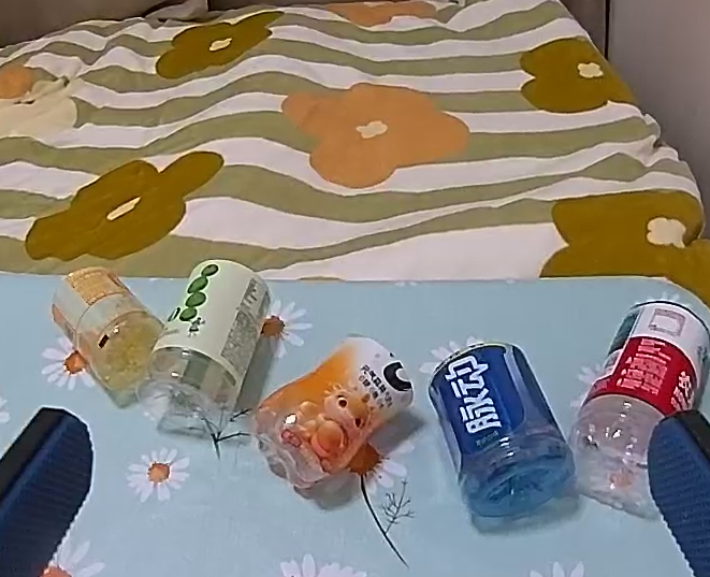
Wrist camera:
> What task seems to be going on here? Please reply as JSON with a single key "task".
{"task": "probably picking up or sorting the plastic containers on the daisy-patterned surface"}
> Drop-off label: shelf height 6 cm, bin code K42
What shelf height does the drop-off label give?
The label gives a shelf height of 6 cm.
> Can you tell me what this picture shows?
Five labelled plastic containers lie in a row on a light blue daisy-patterned surface, with a bed covered in a striped, flowered spread behind them and two dark gripper fingers at the lower edges.
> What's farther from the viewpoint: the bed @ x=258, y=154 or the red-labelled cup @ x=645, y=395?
bed
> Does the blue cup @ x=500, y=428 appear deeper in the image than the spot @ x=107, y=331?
nope
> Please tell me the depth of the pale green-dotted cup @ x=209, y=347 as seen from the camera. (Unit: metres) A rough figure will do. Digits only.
0.40
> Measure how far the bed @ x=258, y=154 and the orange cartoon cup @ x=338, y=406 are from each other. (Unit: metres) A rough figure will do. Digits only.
0.64
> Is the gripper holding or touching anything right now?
No, nothing
